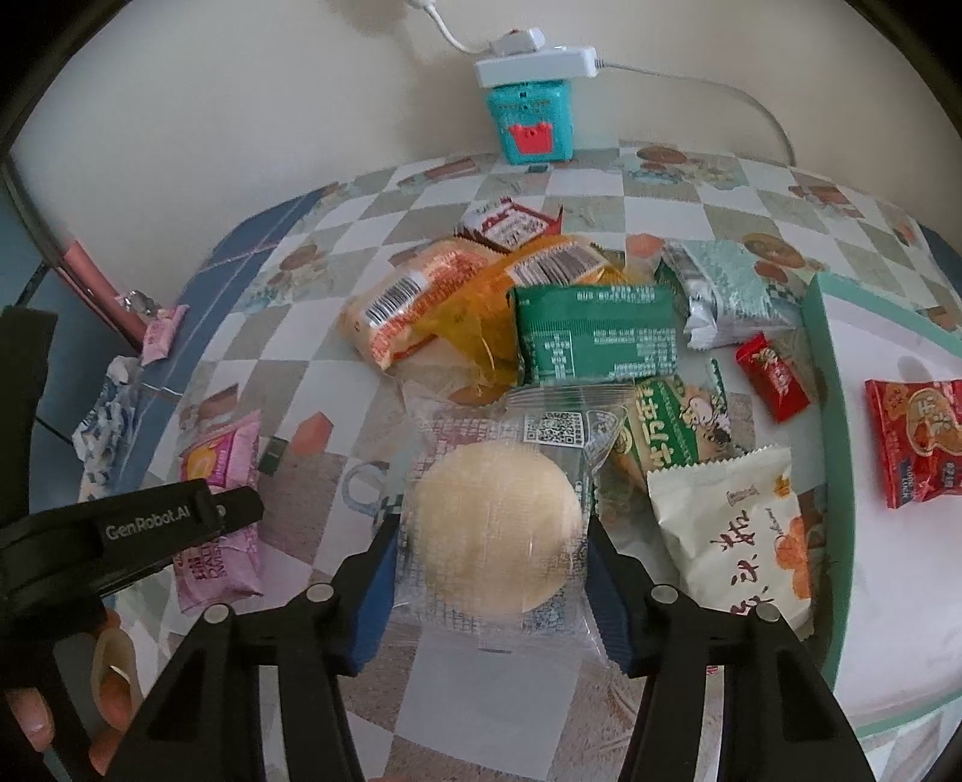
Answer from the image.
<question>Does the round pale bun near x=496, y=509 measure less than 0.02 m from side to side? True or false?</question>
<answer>False</answer>
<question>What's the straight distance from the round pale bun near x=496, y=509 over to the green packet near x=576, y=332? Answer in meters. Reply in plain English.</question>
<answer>Going straight from the round pale bun near x=496, y=509 to the green packet near x=576, y=332 covers 0.079 m.</answer>
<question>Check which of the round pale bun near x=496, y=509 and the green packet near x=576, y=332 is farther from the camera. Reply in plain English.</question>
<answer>Checking the round pale bun near x=496, y=509 against the green packet near x=576, y=332, the farther from the camera turns out to be the green packet.</answer>
